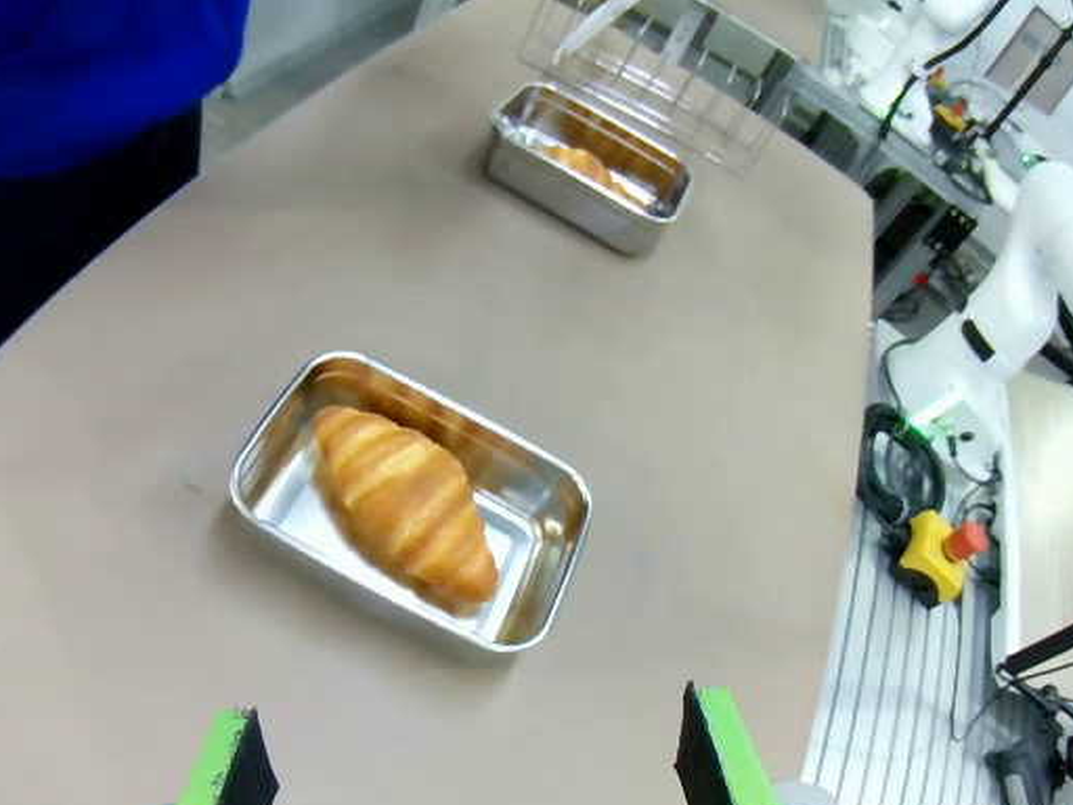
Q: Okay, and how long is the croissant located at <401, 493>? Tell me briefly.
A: The longest visible dimension of the croissant located at <401, 493> is 12.2 centimetres.
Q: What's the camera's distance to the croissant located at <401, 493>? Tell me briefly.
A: From the viewpoint of this photo, the croissant located at <401, 493> is 41.6 centimetres away.
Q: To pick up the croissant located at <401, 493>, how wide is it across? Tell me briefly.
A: From the image, the width of the croissant located at <401, 493> is estimated at 7.5 centimetres.
